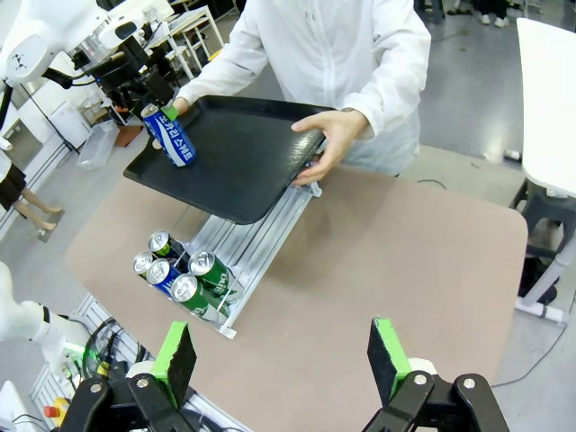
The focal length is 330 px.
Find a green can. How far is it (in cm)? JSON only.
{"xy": [204, 265], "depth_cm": 53.6}
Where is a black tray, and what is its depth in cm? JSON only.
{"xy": [250, 155], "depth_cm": 59.9}
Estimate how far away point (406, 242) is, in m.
0.61
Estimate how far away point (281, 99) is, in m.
2.68
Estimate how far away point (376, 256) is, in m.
0.61
